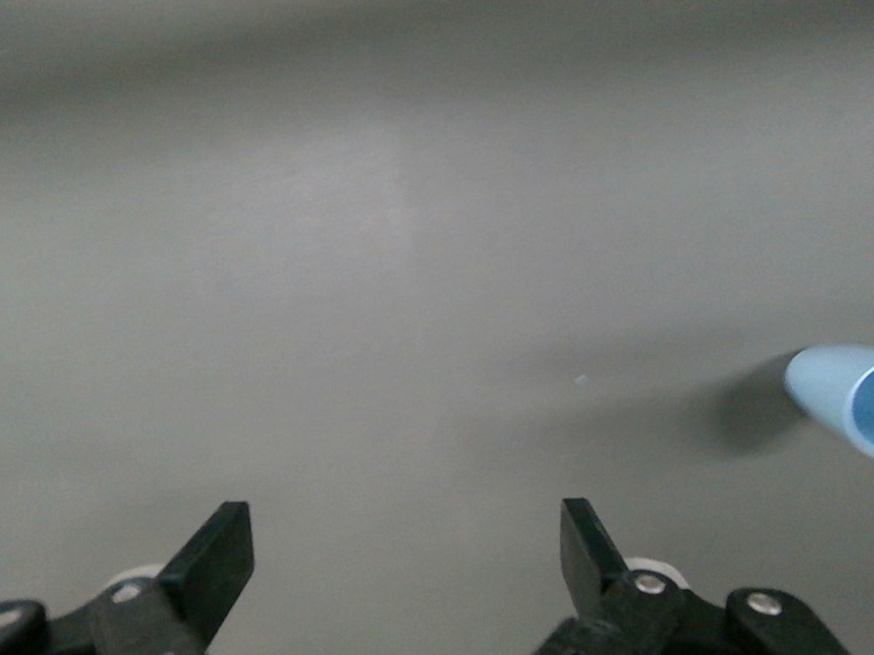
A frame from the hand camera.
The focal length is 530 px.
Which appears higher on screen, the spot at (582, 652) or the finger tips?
The finger tips.
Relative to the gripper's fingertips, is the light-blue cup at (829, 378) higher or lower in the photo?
Higher.
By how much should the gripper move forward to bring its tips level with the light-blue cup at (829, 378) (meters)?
About 0.260 meters.
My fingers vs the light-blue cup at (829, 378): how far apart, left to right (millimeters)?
323 millimeters to the right.
